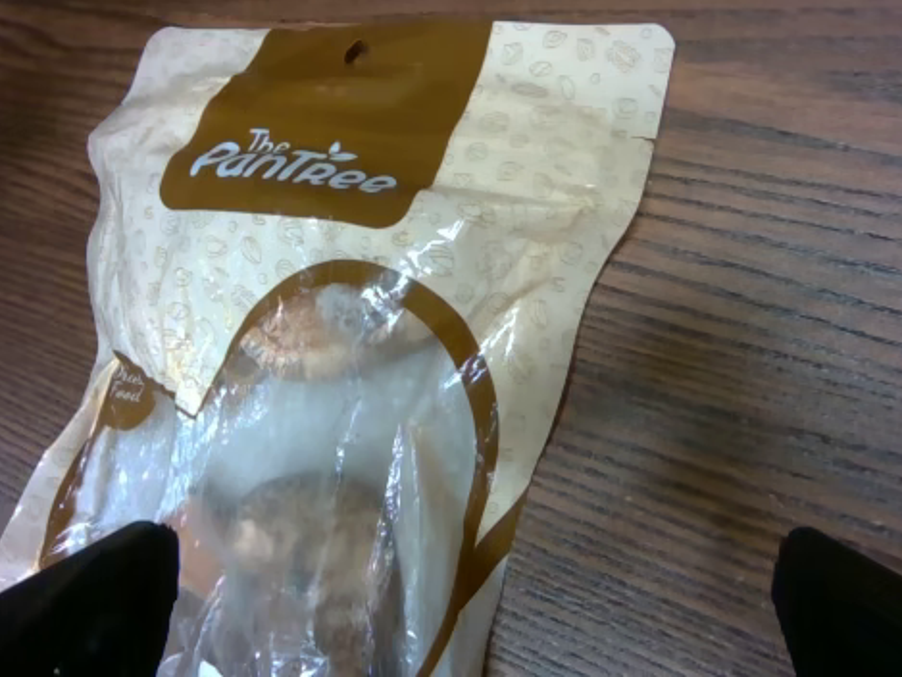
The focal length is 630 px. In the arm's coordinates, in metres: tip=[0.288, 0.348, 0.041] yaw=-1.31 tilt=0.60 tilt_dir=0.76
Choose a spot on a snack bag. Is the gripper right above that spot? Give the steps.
Snack bag: at (372, 177)
Going straight down, the gripper lands at: (546, 500)
Gap right in the picture ≈ -0.036 m
Gap up in the picture ≈ 0.073 m
Picture right, in the arm's axes = (cos(yaw), sin(yaw)) = (cos(-1.31), sin(-1.31)) = (0.258, -0.966)
Picture up, in the arm's axes = (-sin(yaw), cos(yaw)) = (0.966, 0.258)
Move = gap right × picture right + gap up × picture up = -0.036 × (0.258, -0.966) + 0.073 × (0.966, 0.258) = (0.061, 0.054) m
Target = tip + move = (0.288, 0.348) + (0.061, 0.054) = (0.349, 0.402) m
Distance to move = √(0.061² + 0.054²) = 0.081 m
Lined up (within 0.02 m)? 0.081 ≥ 0.02, so no
